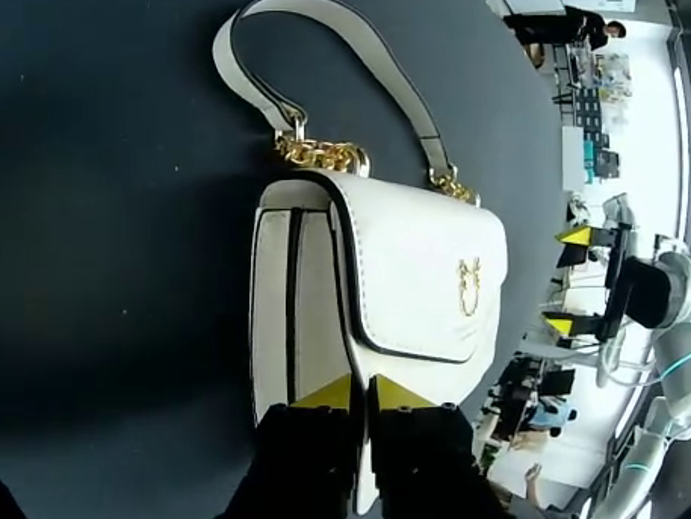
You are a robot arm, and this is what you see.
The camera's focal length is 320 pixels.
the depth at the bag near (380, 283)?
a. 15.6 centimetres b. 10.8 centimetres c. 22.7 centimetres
b
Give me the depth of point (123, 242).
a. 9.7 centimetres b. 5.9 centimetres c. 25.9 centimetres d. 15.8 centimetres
a
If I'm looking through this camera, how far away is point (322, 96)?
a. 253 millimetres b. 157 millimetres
b
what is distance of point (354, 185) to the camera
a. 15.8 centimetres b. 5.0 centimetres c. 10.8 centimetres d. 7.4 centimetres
c
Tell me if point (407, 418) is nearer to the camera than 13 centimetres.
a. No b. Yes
b
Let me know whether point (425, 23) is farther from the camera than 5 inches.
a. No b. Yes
b
